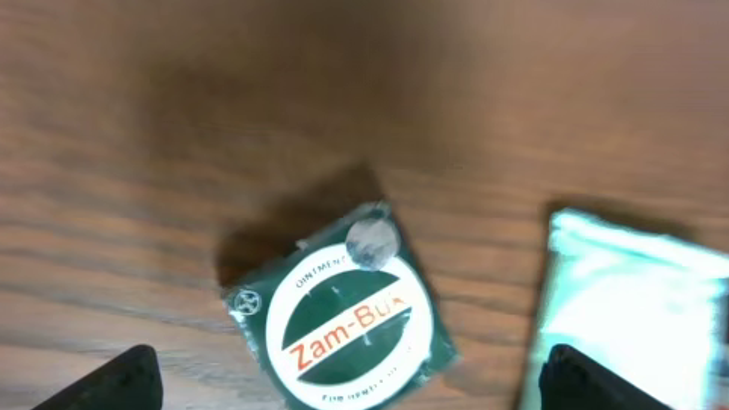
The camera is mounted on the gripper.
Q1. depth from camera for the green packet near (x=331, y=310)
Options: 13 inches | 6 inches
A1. 6 inches

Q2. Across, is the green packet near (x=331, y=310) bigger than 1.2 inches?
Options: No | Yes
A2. Yes

